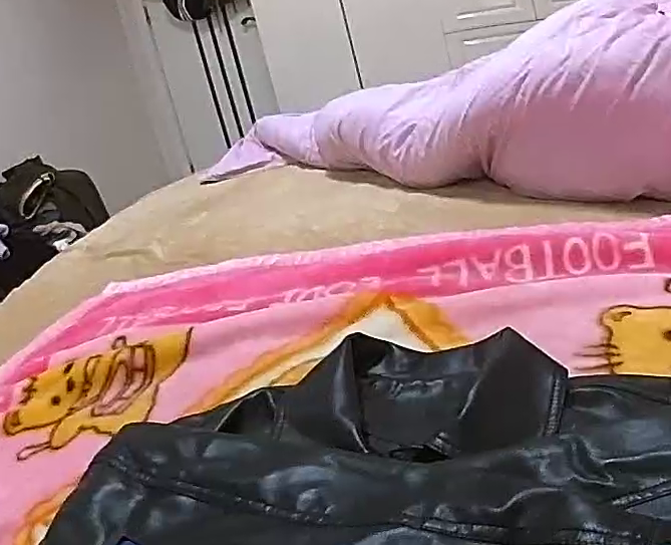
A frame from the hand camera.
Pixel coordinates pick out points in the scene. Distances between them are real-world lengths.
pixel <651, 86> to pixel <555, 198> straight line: 24 centimeters
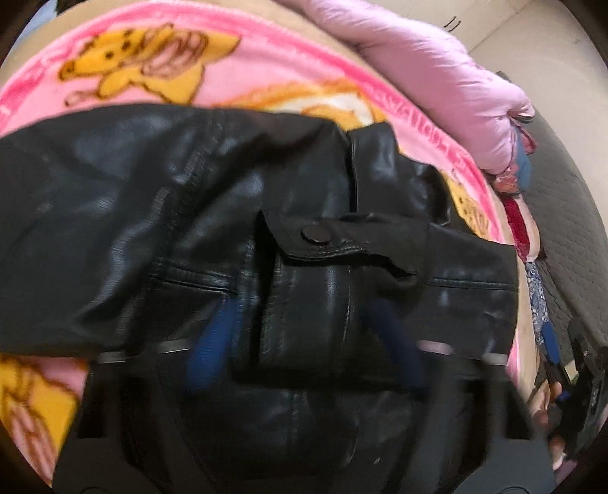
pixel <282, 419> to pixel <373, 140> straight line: 24 centimeters
